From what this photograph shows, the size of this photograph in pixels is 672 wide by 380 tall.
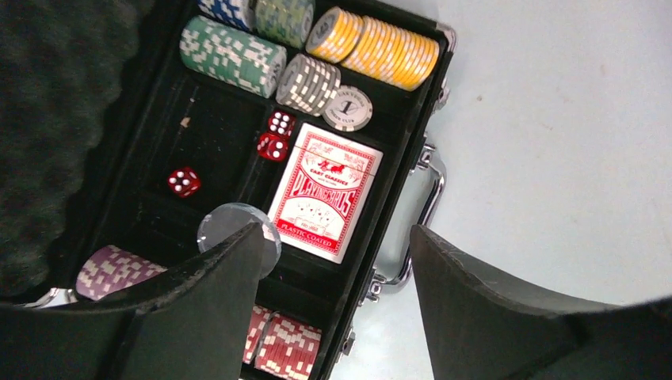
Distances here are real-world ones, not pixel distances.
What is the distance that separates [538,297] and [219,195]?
0.811 ft

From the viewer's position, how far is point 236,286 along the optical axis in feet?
0.368

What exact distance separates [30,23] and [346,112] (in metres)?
0.194

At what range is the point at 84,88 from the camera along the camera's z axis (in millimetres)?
226

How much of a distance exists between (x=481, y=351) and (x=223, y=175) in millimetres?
243

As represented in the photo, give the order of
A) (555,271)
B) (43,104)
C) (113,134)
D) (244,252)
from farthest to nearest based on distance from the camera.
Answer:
1. (555,271)
2. (113,134)
3. (43,104)
4. (244,252)

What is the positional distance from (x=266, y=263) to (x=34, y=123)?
170 mm

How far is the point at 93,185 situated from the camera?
246 millimetres

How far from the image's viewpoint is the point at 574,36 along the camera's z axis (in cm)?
28.2

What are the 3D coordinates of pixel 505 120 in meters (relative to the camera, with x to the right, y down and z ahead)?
(0.139, -0.058, 0.281)

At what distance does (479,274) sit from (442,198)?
0.199 metres

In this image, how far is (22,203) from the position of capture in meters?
0.216

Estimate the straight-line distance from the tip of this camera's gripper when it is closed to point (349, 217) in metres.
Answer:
0.108

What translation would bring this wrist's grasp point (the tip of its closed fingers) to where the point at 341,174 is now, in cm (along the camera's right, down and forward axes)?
(0.5, -3.0, 10.8)

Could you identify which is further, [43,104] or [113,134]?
[113,134]

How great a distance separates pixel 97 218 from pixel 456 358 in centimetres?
26.2

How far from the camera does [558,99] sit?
281 mm

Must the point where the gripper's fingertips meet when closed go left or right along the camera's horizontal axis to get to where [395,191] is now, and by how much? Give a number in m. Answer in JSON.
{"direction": "right", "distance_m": 0.044}

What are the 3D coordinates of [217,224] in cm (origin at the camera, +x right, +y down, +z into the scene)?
(-8.8, 2.4, 24.7)

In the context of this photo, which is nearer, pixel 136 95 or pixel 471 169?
pixel 136 95

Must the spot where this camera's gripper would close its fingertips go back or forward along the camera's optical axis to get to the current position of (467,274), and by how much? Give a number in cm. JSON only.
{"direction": "back", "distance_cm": 6.1}

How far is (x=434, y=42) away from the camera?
246 mm

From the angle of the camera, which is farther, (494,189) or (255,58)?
(494,189)

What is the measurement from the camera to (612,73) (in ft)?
0.919

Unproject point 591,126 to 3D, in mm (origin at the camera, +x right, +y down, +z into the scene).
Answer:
(210, -54, 279)

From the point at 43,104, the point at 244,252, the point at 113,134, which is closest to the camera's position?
the point at 244,252

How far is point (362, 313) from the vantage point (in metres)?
0.280
